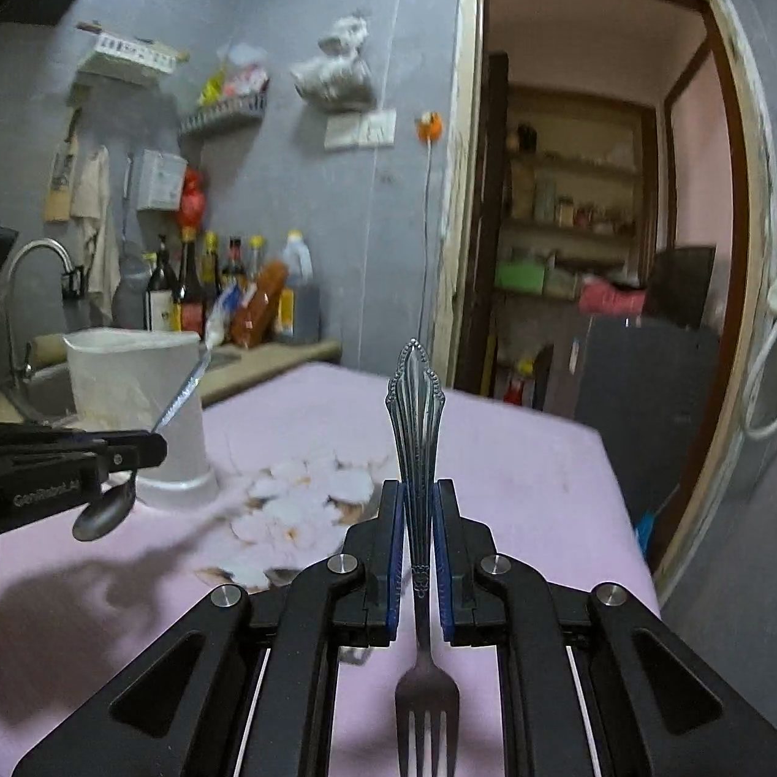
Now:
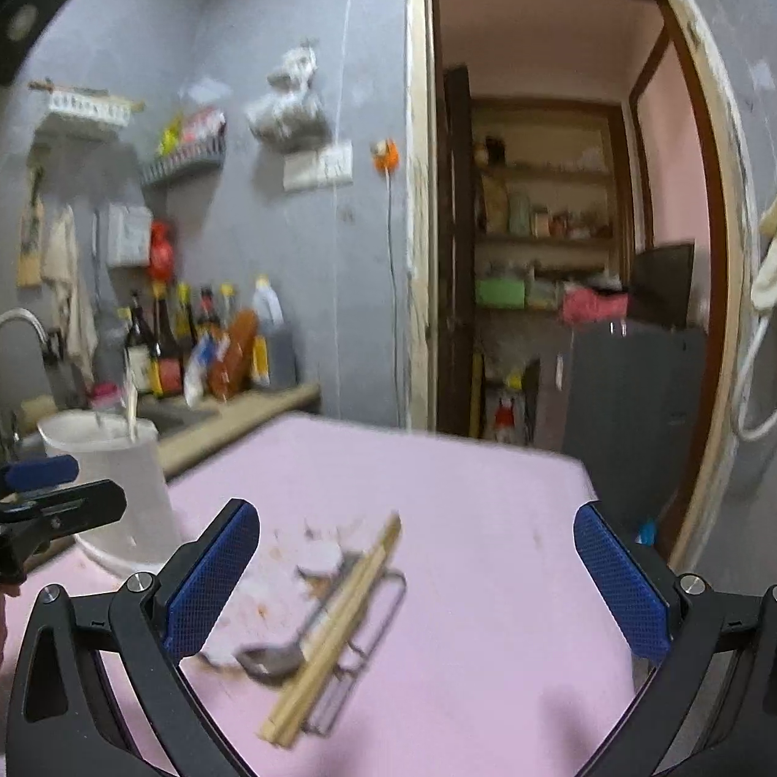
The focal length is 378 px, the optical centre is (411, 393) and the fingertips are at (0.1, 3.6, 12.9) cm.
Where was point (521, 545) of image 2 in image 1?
[550, 489]
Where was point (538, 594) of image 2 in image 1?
[571, 533]
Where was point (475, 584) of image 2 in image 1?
[510, 520]
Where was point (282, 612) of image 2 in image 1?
[313, 535]
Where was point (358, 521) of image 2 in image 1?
[389, 457]
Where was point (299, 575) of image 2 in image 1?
[331, 502]
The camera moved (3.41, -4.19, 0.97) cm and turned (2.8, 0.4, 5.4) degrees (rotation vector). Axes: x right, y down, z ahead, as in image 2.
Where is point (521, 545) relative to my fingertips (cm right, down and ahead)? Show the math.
Match in image 1: (550, 489)
Lens distortion: too large to triangulate
Depth ~ 30.6 cm
Right of the camera ~ 9.7 cm
Down from the camera ~ 13.5 cm
Offset = (right, down, depth) - fingertips = (9.7, 13.5, 30.6) - (0.1, 3.6, 12.9) = (9.6, 9.9, 17.7) cm
Between the fingers? no
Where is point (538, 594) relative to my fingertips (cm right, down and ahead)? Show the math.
Match in image 1: (571, 533)
Lens distortion: too large to triangulate
Depth ~ 24.5 cm
Right of the camera ~ 9.6 cm
Down from the camera ~ 15.2 cm
Offset = (right, down, depth) - fingertips = (9.6, 15.2, 24.5) - (0.1, 3.6, 12.9) = (9.5, 11.6, 11.6) cm
Between the fingers? no
